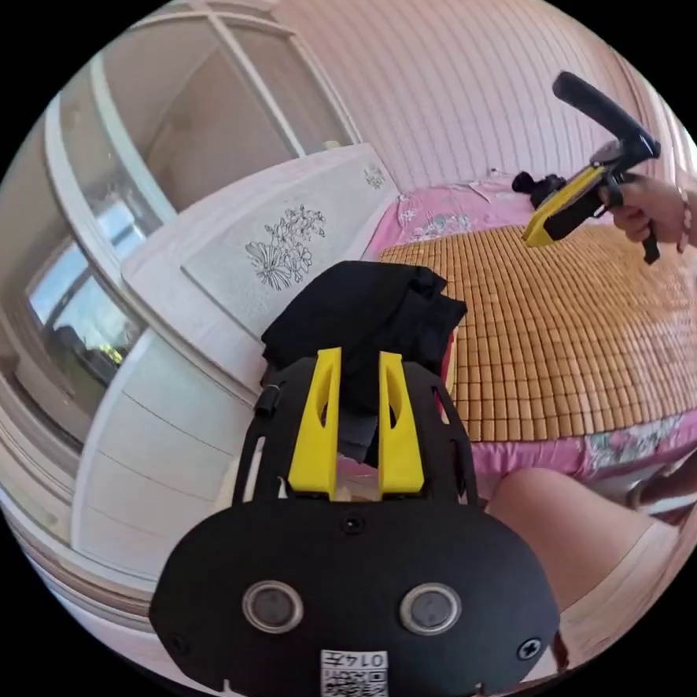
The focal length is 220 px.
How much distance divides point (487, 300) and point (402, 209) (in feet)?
3.716

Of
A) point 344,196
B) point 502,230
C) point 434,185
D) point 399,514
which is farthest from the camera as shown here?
point 434,185

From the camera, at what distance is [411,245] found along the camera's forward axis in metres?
0.879

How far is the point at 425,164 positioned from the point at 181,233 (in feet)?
6.054

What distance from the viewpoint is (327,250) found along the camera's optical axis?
787 mm

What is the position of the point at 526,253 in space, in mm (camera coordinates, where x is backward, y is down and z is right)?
(-529, -309, 568)

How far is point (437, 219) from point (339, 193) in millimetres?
515

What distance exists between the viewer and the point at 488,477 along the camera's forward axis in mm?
304

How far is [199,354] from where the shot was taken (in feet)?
1.553

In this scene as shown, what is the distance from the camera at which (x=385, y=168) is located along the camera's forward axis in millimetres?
1462

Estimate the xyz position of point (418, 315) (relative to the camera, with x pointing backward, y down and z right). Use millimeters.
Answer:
(-296, -47, 97)

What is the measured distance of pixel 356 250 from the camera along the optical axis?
949mm

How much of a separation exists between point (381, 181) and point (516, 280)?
132.9 centimetres

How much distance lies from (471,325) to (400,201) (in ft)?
4.701

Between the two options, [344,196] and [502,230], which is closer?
[502,230]

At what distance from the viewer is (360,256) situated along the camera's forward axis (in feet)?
3.164

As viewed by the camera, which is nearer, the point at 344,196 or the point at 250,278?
the point at 250,278

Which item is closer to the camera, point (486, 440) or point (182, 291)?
point (486, 440)

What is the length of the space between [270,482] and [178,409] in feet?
1.892

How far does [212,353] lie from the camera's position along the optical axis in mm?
480

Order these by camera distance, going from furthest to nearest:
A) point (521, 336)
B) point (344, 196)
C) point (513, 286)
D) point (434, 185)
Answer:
point (434, 185)
point (344, 196)
point (513, 286)
point (521, 336)

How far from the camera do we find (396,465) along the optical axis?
0.214 feet

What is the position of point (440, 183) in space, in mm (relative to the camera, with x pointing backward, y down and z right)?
(-1440, -1376, 741)
